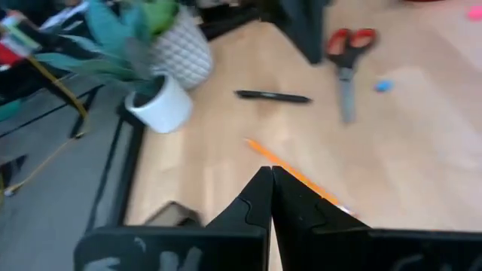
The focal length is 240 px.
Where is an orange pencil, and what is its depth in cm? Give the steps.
Position in the image: (258, 147)
Edge pixels: (246, 139), (353, 215)
Span in pixels = √((353 − 246)² + (215 − 139)²) = 131 px
Real span ≈ 18.0 cm
Distance from the camera = focal length × real span / span in pixels = 240 × 18.0 / 131 = 33.0 cm
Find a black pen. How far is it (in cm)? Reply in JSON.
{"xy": [248, 94], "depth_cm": 43.0}
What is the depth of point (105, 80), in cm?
38.7
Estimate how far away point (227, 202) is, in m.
0.34
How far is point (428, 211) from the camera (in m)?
0.23
